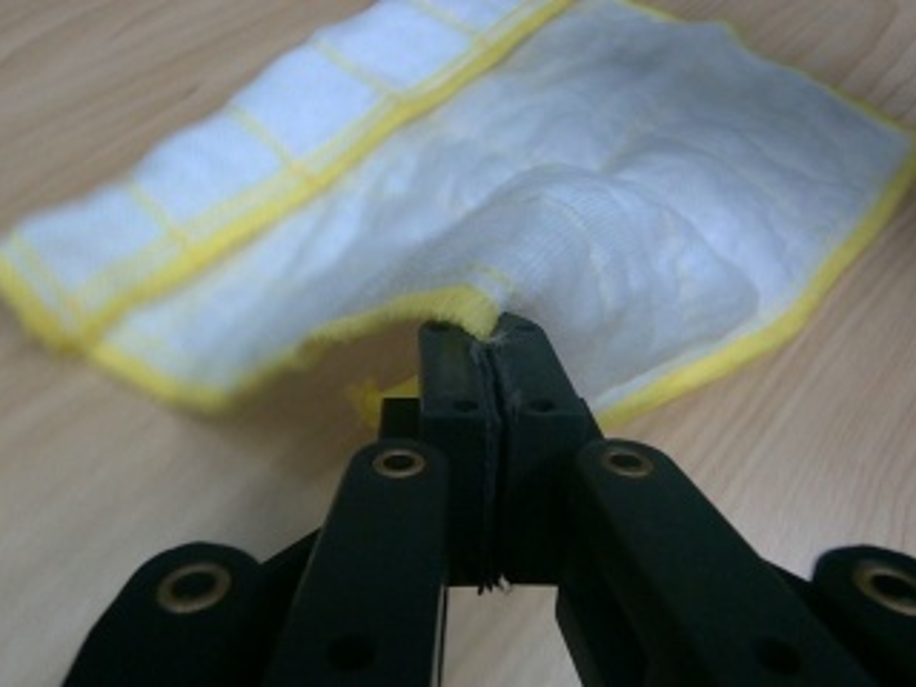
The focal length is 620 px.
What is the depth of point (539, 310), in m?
0.136
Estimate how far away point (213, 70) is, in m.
0.244
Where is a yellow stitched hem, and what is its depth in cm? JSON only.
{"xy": [722, 362], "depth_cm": 18.4}
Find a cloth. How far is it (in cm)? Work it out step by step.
Position in the image: (393, 173)
Endpoints: (89, 195), (887, 218)
Apparent size = sqrt((887 - 89)^2 + (218 - 195)^2) = 798 px
Actual size: about 27.1 cm
Distance = focal length * actual size / apparent size = 620 * 27.1 / 798 = 21.1 cm
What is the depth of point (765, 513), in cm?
16.5
